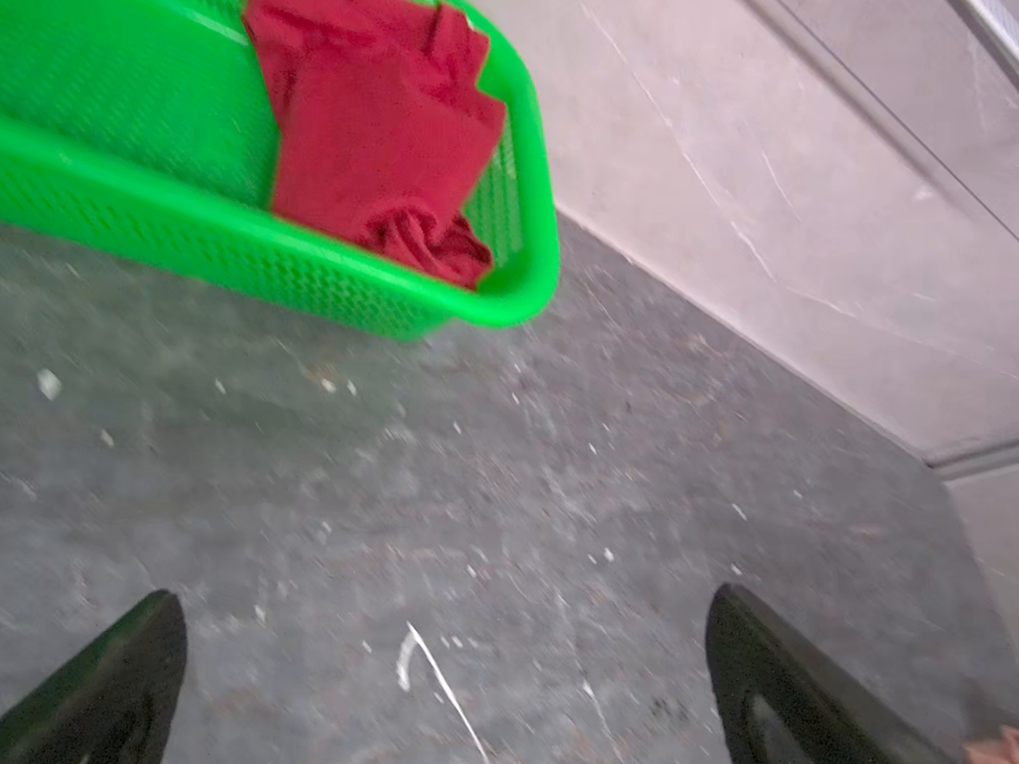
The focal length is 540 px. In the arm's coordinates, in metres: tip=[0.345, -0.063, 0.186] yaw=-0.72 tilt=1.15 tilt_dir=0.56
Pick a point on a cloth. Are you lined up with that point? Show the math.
Cloth: pixel (371, 63)
Spot straight below the gripper: (205, 679)
Gap right in the picture ≈ 0.012 m
Gap up in the picture ≈ 0.317 m
Picture right, in the arm's axes = (cos(yaw), sin(yaw)) = (cos(-0.72), sin(-0.72)) = (0.752, -0.659)
Picture up, in the arm's axes = (-sin(yaw), cos(yaw)) = (0.659, 0.752)
Move = gap right × picture right + gap up × picture up = 0.012 × (0.752, -0.659) + 0.317 × (0.659, 0.752) = (0.218, 0.230) m
New position = tip + move = (0.345, -0.063) + (0.218, 0.230) = (0.563, 0.167) m
Length of the move = √(0.218² + 0.230²) = 0.317 m
Lined up (within 0.02 m)? 0.317 ≥ 0.02, so no
